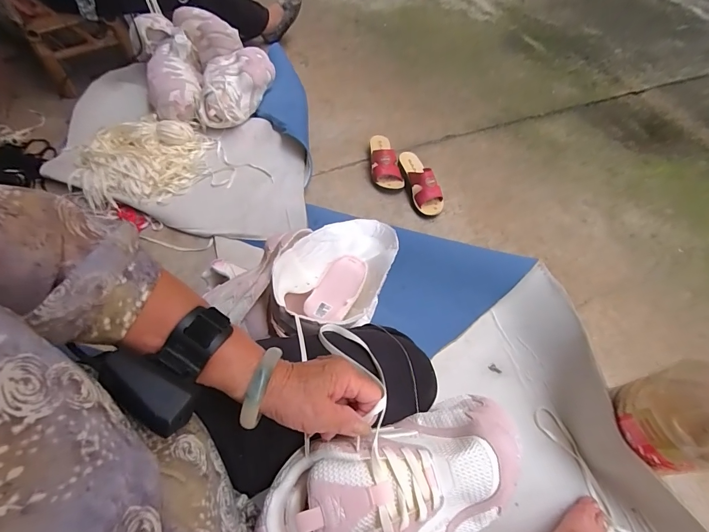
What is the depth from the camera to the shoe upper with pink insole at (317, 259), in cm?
57.5
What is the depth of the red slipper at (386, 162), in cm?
109.2
